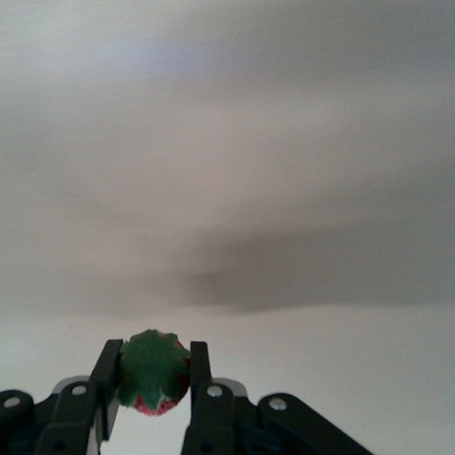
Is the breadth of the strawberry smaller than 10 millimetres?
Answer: Nope
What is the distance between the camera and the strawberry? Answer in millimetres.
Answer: 133 millimetres
